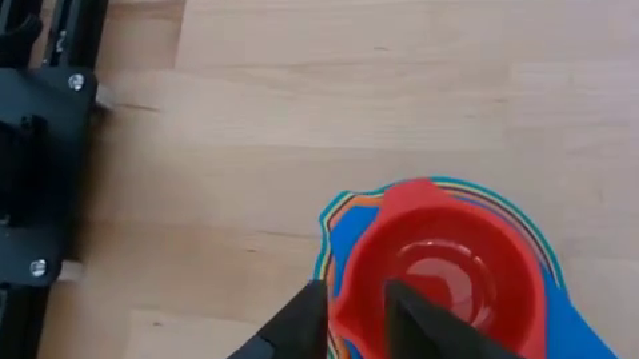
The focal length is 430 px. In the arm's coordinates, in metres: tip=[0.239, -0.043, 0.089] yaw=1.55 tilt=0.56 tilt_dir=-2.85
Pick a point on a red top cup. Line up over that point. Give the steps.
Red top cup: pixel (450, 282)
Where the gripper would land: (362, 296)
Offset right in the picture: about 0.028 m
Offset up in the picture: about 0.005 m
Picture right, in the arm's axes = (cos(yaw), sin(yaw)) = (cos(1.55), sin(1.55)) = (0.021, 1.000)
Picture up, in the arm's axes = (-sin(yaw), cos(yaw)) = (-1.000, 0.021)
Move = offset right * picture right + offset up * picture up = 0.028 * (0.021, 1.000) + 0.005 * (-1.000, 0.021) = (-0.004, 0.028) m
New position = tip + move = (0.239, -0.043) + (-0.004, 0.028) = (0.235, -0.015) m
Distance to move = sqrt((-0.004)^2 + 0.028^2) = 0.028 m
Lined up to begin with (within 0.02 m)? 0.028 >= 0.02, so no
